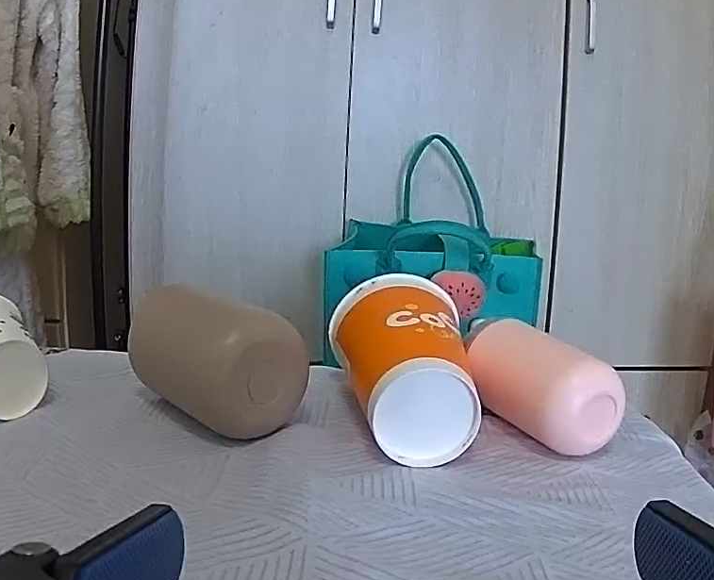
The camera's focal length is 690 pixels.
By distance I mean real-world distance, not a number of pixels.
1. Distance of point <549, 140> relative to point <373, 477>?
approx. 34.6 in
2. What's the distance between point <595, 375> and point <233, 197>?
approx. 31.9 in
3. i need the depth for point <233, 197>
approx. 43.1 in
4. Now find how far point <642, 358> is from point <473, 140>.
approx. 19.3 in
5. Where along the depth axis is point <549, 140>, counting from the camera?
approx. 43.4 in
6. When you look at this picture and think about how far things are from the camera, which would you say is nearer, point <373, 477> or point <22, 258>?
point <373, 477>
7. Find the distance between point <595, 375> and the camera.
approx. 14.9 in
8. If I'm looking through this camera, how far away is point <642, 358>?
approx. 46.5 in
